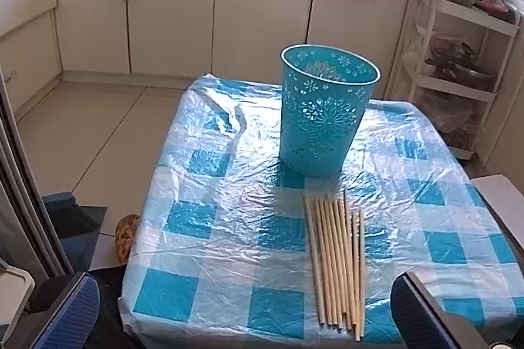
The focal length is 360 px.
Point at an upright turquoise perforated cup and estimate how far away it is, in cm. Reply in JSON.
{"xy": [325, 110], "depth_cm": 43.9}
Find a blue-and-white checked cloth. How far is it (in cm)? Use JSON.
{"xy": [222, 245], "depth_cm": 40.9}
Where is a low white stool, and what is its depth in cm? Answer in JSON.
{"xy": [522, 227], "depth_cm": 68.0}
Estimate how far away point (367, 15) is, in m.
1.225
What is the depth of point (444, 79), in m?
1.093
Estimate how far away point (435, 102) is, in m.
1.219
